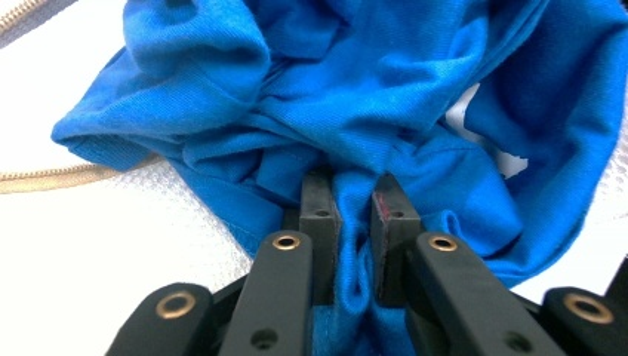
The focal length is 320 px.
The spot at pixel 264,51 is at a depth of 3.0 in.
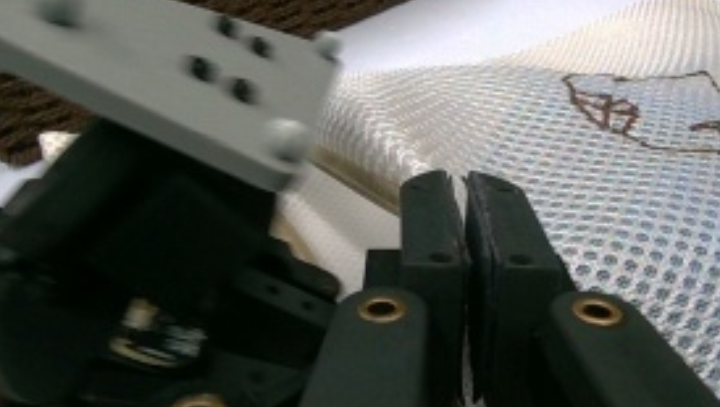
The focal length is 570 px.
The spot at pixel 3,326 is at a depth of 4.0 in.
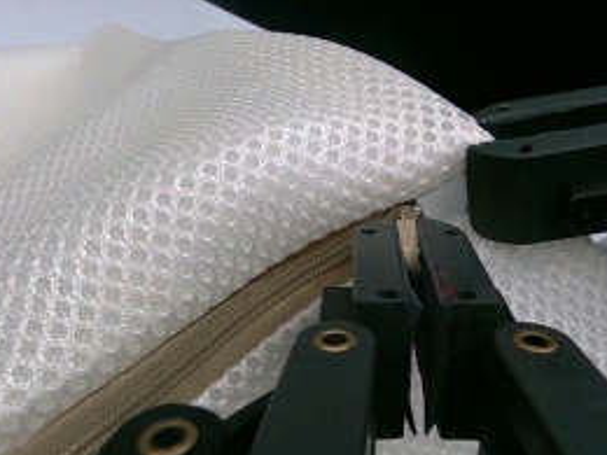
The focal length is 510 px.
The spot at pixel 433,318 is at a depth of 3.0 in.
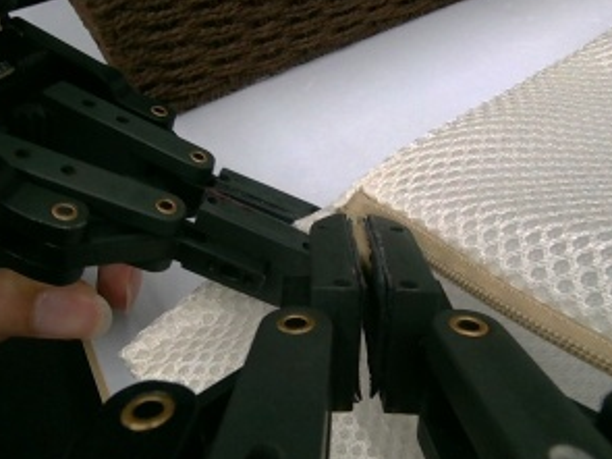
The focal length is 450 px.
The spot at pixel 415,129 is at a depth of 9.1 in.
